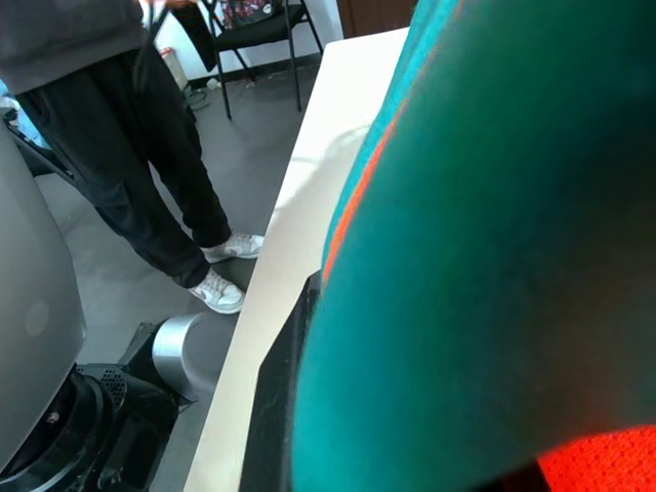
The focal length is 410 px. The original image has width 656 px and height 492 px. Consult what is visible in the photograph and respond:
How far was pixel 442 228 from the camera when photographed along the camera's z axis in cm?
6.2

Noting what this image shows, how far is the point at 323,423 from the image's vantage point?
0.061 meters

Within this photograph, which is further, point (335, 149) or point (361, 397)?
point (335, 149)

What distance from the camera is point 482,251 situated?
65 mm

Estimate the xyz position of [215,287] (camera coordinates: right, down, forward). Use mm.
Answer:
(-300, 121, 1141)

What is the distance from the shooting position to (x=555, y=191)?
0.217 feet

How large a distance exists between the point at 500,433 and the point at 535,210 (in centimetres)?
3.9

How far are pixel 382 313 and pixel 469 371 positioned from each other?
0.019 meters

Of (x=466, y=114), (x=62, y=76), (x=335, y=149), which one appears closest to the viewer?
(x=466, y=114)

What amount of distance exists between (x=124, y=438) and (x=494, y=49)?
0.316 meters

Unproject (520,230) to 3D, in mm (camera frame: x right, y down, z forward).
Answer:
(33, -2, 68)

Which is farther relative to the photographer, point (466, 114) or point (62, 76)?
point (62, 76)

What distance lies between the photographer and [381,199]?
65 millimetres

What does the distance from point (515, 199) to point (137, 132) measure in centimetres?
100.2

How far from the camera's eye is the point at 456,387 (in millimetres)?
65

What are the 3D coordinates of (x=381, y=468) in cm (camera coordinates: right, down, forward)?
(0.9, 3.4, 6.1)

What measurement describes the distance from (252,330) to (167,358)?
10.2 centimetres

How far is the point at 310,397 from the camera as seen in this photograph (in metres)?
0.063

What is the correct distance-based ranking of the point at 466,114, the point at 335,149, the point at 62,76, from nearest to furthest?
the point at 466,114
the point at 335,149
the point at 62,76

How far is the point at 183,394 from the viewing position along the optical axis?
37.1 centimetres

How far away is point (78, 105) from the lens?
794mm

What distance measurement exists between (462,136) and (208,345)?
14.90 inches

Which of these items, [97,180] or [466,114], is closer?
[466,114]
